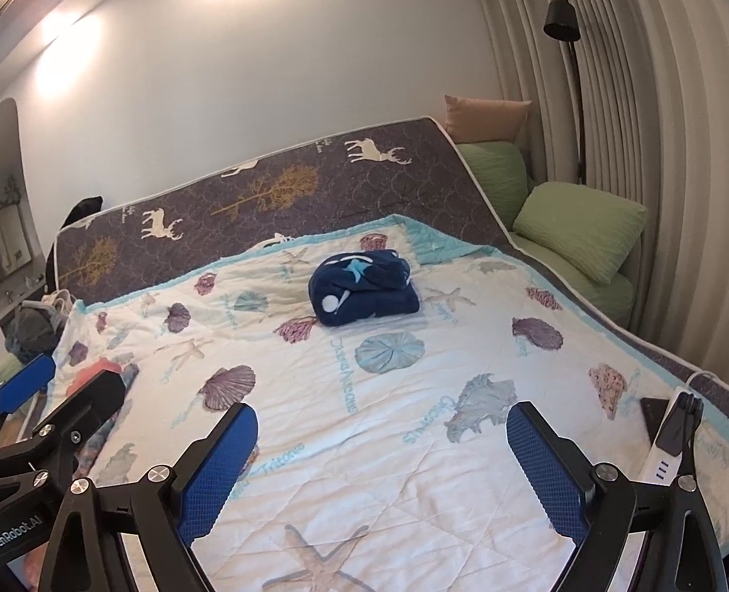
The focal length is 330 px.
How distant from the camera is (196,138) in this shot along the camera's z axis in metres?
1.237

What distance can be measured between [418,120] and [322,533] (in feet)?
4.958

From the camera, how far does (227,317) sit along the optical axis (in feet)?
2.847

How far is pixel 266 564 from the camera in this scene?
0.205 metres

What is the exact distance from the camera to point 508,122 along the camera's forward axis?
1.215m

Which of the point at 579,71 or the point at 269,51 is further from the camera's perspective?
the point at 269,51

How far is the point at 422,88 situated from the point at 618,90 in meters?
0.900

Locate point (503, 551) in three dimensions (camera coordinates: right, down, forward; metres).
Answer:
(0.115, 0.215, 0.194)

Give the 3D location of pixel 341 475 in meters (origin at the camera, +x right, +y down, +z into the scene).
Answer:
(-0.025, 0.182, 0.296)

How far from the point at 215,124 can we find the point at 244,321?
3.307 feet

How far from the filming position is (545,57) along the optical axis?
3.100 feet

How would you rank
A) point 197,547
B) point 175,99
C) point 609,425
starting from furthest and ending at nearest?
point 175,99 > point 609,425 > point 197,547

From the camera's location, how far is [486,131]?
1.242 metres

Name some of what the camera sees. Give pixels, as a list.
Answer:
- white power strip (660, 468)

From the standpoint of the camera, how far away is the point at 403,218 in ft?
3.460

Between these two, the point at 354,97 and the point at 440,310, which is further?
the point at 354,97

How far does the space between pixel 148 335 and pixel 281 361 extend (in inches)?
25.40

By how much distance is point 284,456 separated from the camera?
0.328m
